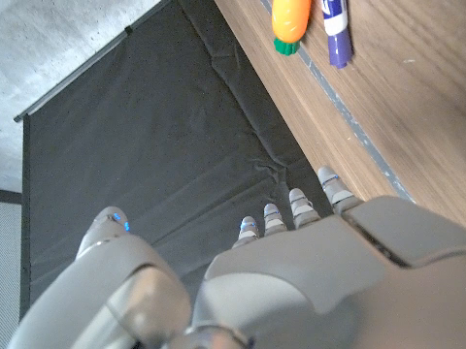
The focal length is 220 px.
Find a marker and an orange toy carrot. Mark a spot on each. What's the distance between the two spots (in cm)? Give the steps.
Marker: pixel (336, 28), depth ~ 17.4 cm
Orange toy carrot: pixel (290, 28), depth ~ 21.5 cm
Difference in the image plane ~ 3.8 cm
Depth difference = 21.5 - 17.4 = 4.1 cm
Straight-line distance = sqrt(difference in the image plane**2 + depth difference**2) = sqrt(3.8**2 + 4.1**2) = 5.6 cm
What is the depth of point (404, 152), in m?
0.19
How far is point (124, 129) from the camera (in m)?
0.69
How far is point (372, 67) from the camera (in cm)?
17.6
